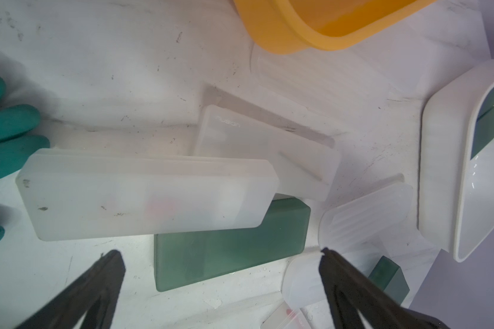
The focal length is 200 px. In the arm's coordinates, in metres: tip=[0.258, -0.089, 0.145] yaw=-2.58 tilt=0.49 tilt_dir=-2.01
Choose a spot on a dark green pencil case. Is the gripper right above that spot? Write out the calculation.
Dark green pencil case: pixel (231, 241)
Going straight down, the gripper lands at: (186, 192)
Gap right in the picture ≈ 0.055 m
Gap up in the picture ≈ -0.076 m
Picture right, in the arm's axes = (cos(yaw), sin(yaw)) = (cos(-2.58), sin(-2.58)) = (-0.846, -0.533)
Picture up, in the arm's axes = (-sin(yaw), cos(yaw)) = (0.533, -0.846)
Move = gap right × picture right + gap up × picture up = 0.055 × (-0.846, -0.533) + (-0.076) × (0.533, -0.846) = (-0.087, 0.035) m
Goal = tip + move = (0.258, -0.089) + (-0.087, 0.035) = (0.171, -0.054) m
Length of the move = √((-0.087)² + 0.035²) = 0.094 m
Lined up (within 0.02 m)? 0.094 ≥ 0.02, so no
